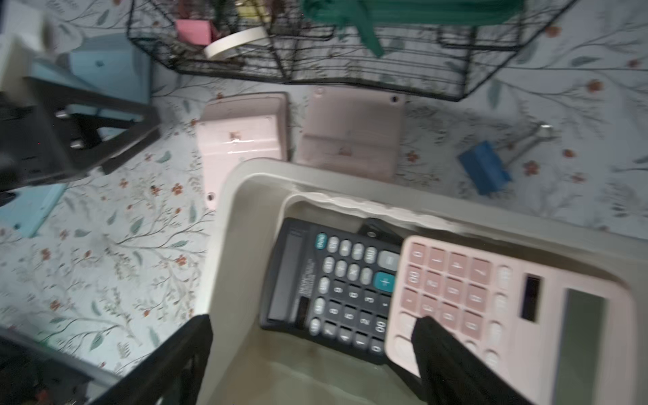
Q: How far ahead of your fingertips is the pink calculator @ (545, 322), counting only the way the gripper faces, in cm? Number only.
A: 5.3
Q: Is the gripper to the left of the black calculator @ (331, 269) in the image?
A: Yes
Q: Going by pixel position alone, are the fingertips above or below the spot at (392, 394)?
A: Above
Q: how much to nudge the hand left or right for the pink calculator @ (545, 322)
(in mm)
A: 173 right
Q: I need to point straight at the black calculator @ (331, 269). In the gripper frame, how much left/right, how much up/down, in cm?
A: 1.8 right and 9.0 down
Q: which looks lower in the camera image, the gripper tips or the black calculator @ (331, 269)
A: The gripper tips
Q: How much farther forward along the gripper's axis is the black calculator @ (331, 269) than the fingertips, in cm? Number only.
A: 13.0
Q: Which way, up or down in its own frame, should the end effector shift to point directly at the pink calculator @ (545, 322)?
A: down
